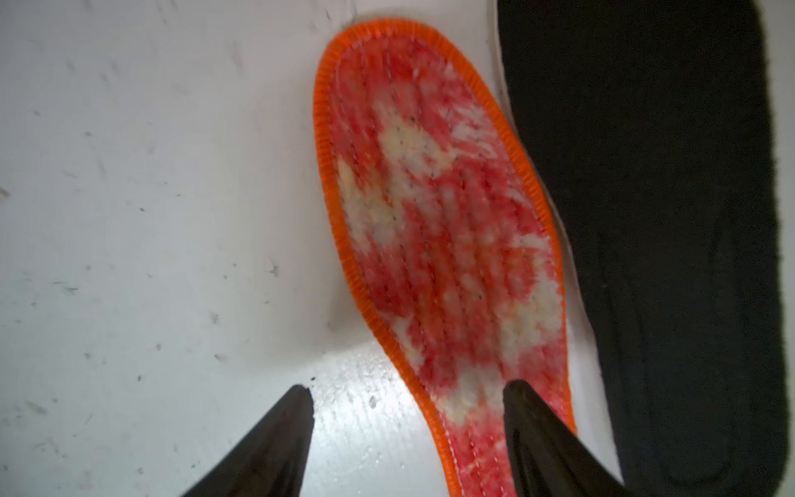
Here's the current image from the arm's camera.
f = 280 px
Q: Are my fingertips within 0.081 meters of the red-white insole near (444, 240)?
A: yes
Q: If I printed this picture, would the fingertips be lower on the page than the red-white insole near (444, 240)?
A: yes
